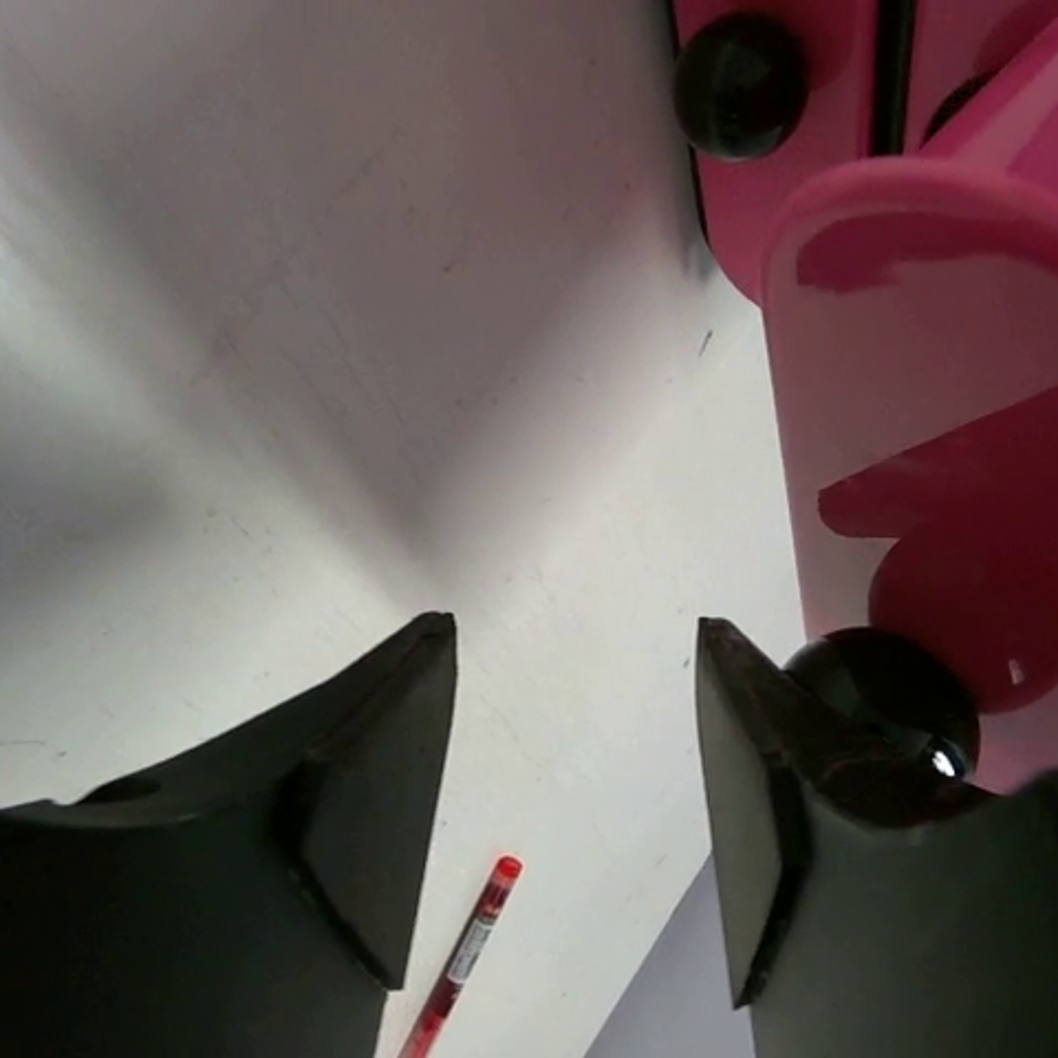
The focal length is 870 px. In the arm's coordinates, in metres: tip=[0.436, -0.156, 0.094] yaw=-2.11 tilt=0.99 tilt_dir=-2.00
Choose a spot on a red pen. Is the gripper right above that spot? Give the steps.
Red pen: at (446, 992)
Where the gripper would land: (274, 474)
Offset right in the image ≈ -0.011 m, ignoring height (the point only appears right of the landing spot because of the viewpoint)
Offset up in the image ≈ -0.293 m
Image right, in the arm's axes = (cos(yaw), sin(yaw)) = (cos(-2.11), sin(-2.11)) = (-0.513, -0.858)
Image up, in the arm's axes = (-sin(yaw), cos(yaw)) = (0.858, -0.513)
Move = offset right × image right + offset up × image up = -0.011 × (-0.513, -0.858) + (-0.293) × (0.858, -0.513) = (-0.246, 0.160) m
Target = tip + move = (0.436, -0.156) + (-0.246, 0.160) = (0.190, 0.004) m
Distance to move = √((-0.246)² + 0.160²) = 0.293 m
Lined up (within 0.02 m)? 0.293 ≥ 0.02, so no
